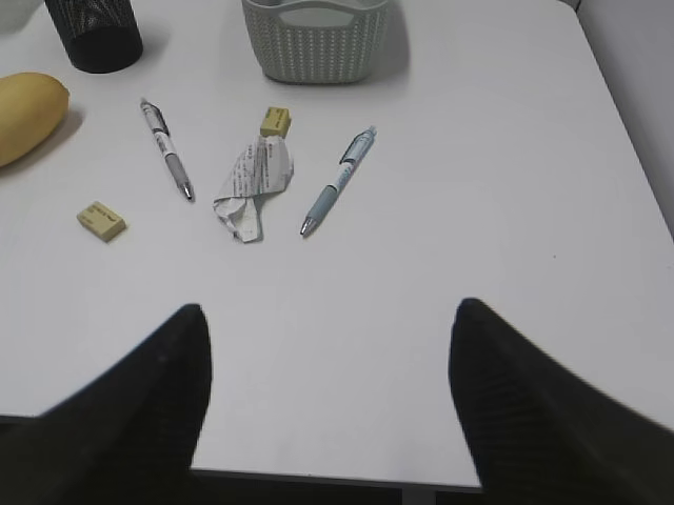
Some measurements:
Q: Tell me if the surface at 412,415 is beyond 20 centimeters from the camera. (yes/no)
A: Yes.
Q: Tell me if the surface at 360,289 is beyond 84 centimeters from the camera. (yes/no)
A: No.
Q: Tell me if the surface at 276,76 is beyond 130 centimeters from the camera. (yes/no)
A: No.
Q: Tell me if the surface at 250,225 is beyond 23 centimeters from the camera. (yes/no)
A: Yes.
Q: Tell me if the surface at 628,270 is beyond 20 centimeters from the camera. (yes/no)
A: Yes.
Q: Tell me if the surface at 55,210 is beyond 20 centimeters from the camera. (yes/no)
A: Yes.
